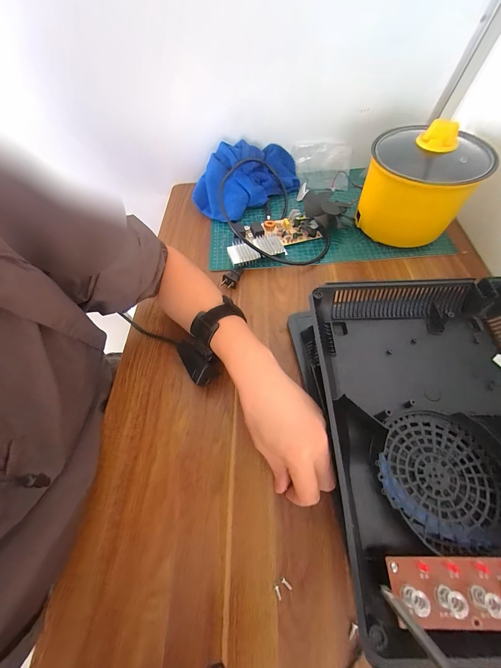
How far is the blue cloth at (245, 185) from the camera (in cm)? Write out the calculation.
Opposite edges: (195, 185), (299, 185)
Real size ≈ 21.6 cm
Apparent size = 299 - 195 = 104 px
Focal length ≈ 250 px
Distance = focal length × real size / apparent size = 250 × 21.6 / 104 = 51.9 cm
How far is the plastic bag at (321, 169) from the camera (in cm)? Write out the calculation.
Opposite edges: (291, 155), (351, 155)
Real size ≈ 13.1 cm
Apparent size = 351 - 291 = 60 px
Distance = focal length × real size / apparent size = 250 × 13.1 / 60 = 54.6 cm
